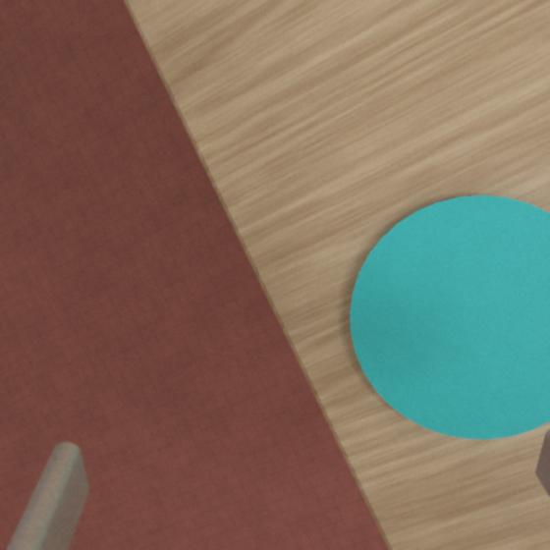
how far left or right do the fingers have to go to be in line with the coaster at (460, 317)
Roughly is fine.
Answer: Should be 6 cm to the right.
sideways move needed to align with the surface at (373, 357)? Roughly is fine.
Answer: Estimate: 3 cm to the right.
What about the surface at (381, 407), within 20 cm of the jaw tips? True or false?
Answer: true
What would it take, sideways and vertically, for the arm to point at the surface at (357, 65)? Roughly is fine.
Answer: Shift 3 cm to the right and 7 cm up.
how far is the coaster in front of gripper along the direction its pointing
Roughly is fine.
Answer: Roughly 9 cm ahead of the tips.
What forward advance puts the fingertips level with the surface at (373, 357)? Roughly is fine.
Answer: Something like 9 cm.
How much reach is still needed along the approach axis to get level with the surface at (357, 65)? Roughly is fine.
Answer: 13 cm in the pointing direction.
